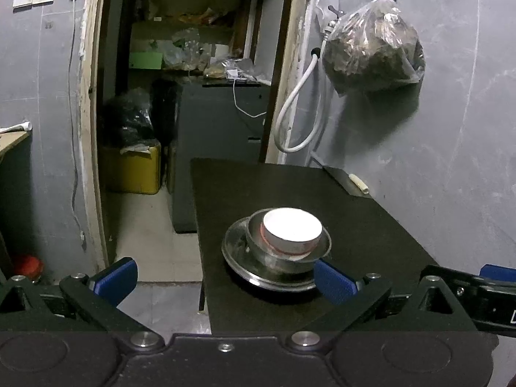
Quick check: the white bowl at (291,229) wider than 12 cm? Return a boolean. false
camera to the plastic bag at (372,51) distance pls
In centimeters, please. Tell me briefly. The plastic bag at (372,51) sits about 49.1 cm away.
How distant is the plastic bag at (372,51) from the white hose at (292,95)? In centimeters, please. Tell me briefly. Estimated: 35.5 cm.
What is the distance between the camera and the white bowl at (291,229)? In centimeters, please. Tell me briefly. It's roughly 36.9 cm from the lens.
